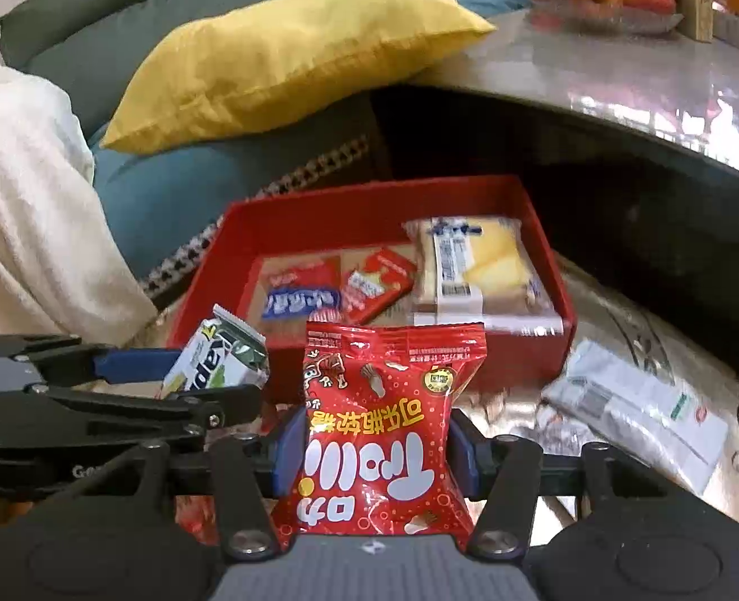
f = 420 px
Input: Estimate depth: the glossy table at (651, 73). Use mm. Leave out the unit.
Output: 286
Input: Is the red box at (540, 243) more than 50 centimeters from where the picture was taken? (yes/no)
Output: No
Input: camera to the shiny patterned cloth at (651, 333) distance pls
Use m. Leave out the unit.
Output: 0.30
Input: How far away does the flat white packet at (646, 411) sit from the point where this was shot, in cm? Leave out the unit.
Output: 23
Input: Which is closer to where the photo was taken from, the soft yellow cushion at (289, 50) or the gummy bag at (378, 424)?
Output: gummy bag
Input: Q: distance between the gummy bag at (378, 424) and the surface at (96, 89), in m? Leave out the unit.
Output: 0.93
